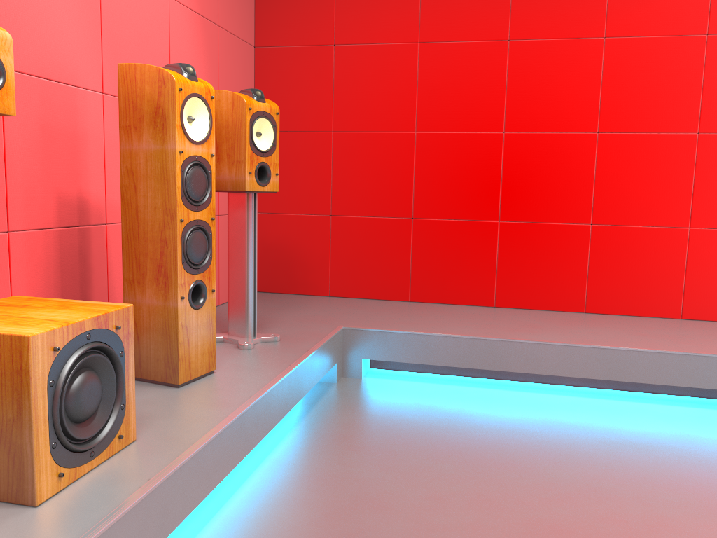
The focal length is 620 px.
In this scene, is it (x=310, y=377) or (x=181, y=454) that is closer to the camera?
(x=181, y=454)

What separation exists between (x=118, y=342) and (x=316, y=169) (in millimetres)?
2404

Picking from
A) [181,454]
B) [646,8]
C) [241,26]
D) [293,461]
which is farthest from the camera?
[241,26]

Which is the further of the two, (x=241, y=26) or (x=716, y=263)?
(x=241, y=26)

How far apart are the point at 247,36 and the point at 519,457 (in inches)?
110

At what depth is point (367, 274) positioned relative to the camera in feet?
12.4

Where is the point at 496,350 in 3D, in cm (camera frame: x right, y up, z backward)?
(63, -37, -285)

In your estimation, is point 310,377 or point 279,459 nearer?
point 279,459

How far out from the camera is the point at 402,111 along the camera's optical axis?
3606 millimetres

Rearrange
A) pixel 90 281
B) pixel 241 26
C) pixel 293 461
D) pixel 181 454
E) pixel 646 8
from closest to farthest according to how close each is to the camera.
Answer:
pixel 181 454, pixel 293 461, pixel 90 281, pixel 646 8, pixel 241 26

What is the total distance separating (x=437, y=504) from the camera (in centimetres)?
182

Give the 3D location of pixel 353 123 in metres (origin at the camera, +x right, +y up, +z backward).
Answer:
(-0.03, 0.86, -3.68)

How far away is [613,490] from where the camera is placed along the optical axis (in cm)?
194

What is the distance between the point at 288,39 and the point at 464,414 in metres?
2.43

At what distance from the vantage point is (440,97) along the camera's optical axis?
3.55 meters

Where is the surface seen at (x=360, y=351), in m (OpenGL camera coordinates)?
(0.01, -0.40, -2.99)

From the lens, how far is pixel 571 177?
3.44 metres

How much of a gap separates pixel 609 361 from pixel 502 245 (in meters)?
1.03

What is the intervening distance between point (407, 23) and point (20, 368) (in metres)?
2.96

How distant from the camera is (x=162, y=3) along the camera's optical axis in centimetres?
274

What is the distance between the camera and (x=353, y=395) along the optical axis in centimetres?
277

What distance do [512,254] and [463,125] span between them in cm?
79

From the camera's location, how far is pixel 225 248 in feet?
11.5
